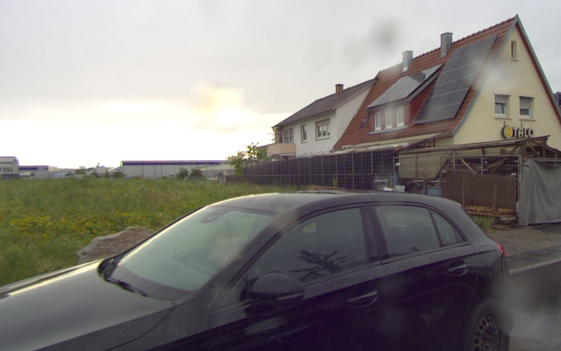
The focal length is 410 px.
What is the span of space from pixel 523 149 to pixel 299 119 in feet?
81.7

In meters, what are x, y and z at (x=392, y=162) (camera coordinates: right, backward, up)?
(4.93, -17.65, 0.56)

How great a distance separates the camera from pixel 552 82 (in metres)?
20.7

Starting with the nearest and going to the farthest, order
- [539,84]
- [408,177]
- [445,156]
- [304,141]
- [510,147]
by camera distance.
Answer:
[510,147] < [445,156] < [408,177] < [539,84] < [304,141]

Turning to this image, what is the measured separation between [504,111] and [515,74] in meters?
1.84

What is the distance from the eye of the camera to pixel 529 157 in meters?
11.6

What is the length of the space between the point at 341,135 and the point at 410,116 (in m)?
7.68

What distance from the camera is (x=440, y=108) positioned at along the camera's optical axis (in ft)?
67.3

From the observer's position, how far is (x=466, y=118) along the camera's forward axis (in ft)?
60.7

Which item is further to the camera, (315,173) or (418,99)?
(315,173)

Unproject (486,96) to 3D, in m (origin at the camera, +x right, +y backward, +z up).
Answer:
(10.18, -19.53, 3.75)

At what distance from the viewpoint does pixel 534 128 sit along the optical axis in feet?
65.9

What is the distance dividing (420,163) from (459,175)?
2246 millimetres

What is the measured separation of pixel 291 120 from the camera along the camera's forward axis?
36066 mm

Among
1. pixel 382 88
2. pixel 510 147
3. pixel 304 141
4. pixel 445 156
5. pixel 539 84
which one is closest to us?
pixel 510 147

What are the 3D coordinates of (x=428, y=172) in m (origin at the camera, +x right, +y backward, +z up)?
(5.75, -15.63, 0.12)

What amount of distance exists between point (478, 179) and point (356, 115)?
56.8 feet

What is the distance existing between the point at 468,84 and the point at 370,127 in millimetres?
7786

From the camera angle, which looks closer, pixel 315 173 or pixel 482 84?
pixel 482 84

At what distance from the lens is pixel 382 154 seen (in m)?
18.3

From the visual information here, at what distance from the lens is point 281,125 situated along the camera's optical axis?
40.0 meters

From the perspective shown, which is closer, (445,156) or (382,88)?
(445,156)

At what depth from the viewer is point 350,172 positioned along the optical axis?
2110 cm
